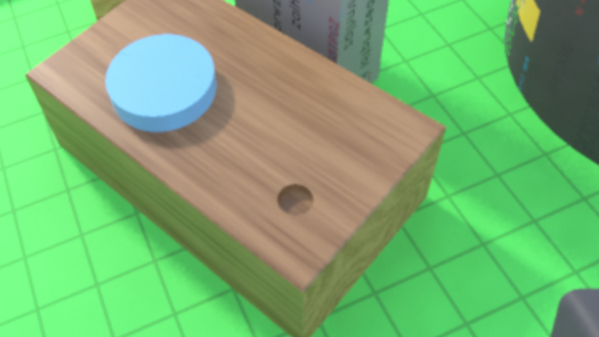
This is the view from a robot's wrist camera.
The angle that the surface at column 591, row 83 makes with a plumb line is 5°.
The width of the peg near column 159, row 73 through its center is 1.1in.
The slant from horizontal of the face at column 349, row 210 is 0°.
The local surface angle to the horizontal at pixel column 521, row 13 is 85°.
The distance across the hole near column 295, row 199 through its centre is 0.3in.
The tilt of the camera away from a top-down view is 33°.
